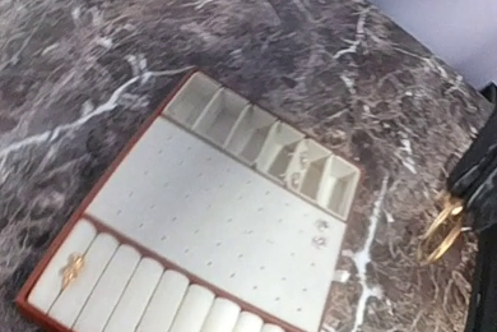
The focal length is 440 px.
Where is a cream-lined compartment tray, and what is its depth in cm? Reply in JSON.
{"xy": [189, 272], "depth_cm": 22.8}
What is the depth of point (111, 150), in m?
0.266
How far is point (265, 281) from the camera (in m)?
0.248
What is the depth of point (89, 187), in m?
0.246
